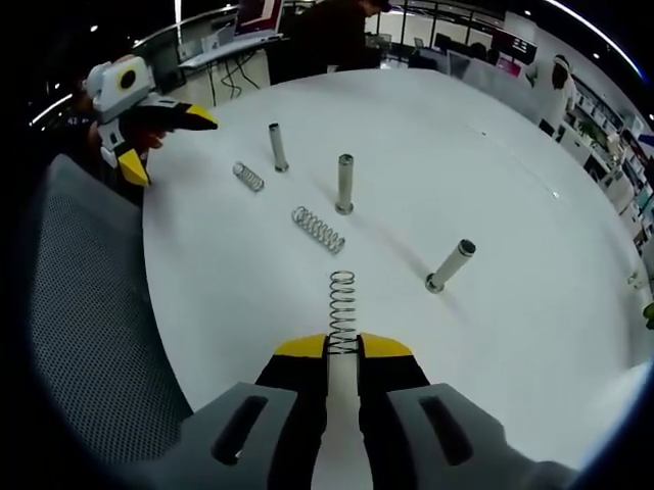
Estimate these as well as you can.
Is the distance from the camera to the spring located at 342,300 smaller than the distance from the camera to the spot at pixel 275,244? Yes
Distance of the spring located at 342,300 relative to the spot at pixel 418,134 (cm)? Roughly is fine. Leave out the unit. 30
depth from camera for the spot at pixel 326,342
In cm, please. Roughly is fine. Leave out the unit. 10
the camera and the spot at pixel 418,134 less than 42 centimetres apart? Yes
